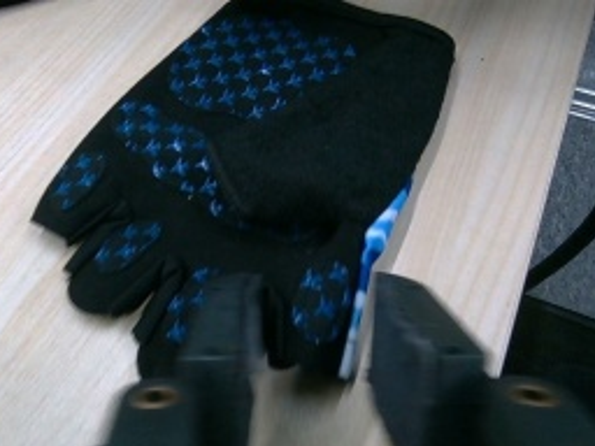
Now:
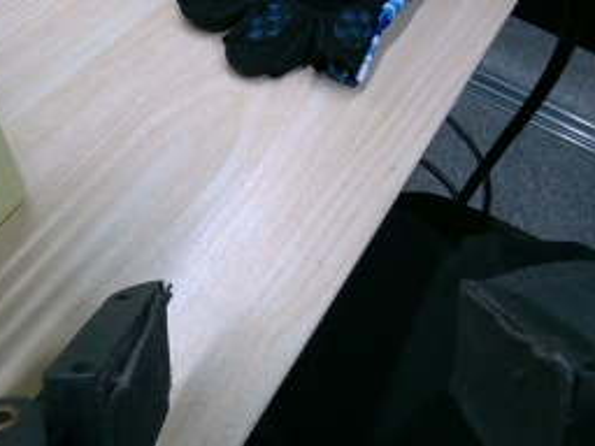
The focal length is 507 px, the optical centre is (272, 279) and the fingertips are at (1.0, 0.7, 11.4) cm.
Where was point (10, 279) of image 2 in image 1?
out of view
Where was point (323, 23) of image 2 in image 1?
[278, 301]
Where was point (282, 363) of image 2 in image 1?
out of view
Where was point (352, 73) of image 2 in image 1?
[331, 370]
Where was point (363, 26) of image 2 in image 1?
[338, 291]
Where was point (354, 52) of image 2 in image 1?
[329, 346]
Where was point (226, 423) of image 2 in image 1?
out of view
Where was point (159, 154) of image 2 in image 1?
out of view
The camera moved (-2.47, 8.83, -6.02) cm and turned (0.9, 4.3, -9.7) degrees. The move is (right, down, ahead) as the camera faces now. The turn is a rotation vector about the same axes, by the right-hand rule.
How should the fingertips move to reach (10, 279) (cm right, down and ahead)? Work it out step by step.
In image 1: out of view, so can't triangulate
Depth ≈ 12.9 cm
Right of the camera = (x - centre x) * depth / focal length = (10 - 272) * 12.9 / 507 = -6.7 cm
Down from the camera = (y - centre y) * depth / focal length = (279 - 279) * 12.9 / 507 = 0.0 cm
From the fingertips = (right, down, depth) - fingertips = (-6.7, 0.0, 12.9) - (1.0, 0.7, 11.4) = (-7.7, -0.7, 1.5) cm
Would the fingertips close on that exact spot? no
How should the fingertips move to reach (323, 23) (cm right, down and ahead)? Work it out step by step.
In image 1: (278, 301)
Lens distortion: small
Without the rotation = (278, 301) rotated by (-0.9, -4.3, 9.7) degrees = (236, 306)
Shift in y = 306 - 23 = 283 px
Pixels from centre = 306 - 279 = 27 px
Depth = (focal length * move down - pixels from centre * move ahead) / shift = (507 * 8.83 - 27 * (-6.02)) / 283 = (4476.81 - (-162.54)) / 283 = 4639.35 / 283 = 16.4 cm
Right of the camera = (x - centre x) * depth / focal length = (323 - 272) * 16.4 / 507 = 1.6 cm
Down from the camera = (y - centre y) * depth / focal length = (23 - 279) * 16.4 / 507 = -8.3 cm
From the fingertips = (right, down, depth) - fingertips = (1.6, -8.3, 16.4) - (1.0, 0.7, 11.4) = (0.6, -9.0, 5.0) cm
Would the fingertips close on that exact spot? no
